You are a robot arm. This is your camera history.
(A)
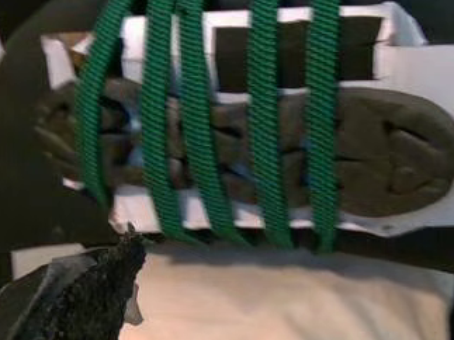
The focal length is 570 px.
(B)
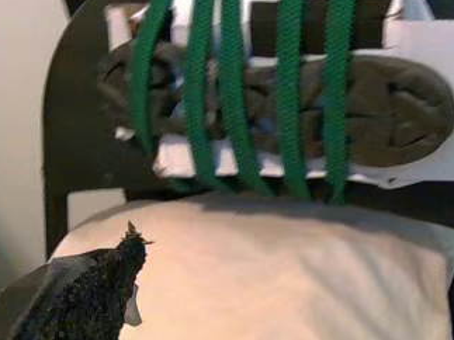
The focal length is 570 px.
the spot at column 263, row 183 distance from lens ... 0.406 metres
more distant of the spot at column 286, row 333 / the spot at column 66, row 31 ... The spot at column 66, row 31
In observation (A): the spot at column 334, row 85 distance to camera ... 0.292 metres
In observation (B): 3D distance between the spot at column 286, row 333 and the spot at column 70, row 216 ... 0.240 metres
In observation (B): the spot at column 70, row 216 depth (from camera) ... 0.504 metres
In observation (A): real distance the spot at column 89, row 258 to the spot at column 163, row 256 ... 0.317 metres
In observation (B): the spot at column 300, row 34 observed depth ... 0.361 metres
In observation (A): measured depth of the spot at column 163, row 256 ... 0.402 metres
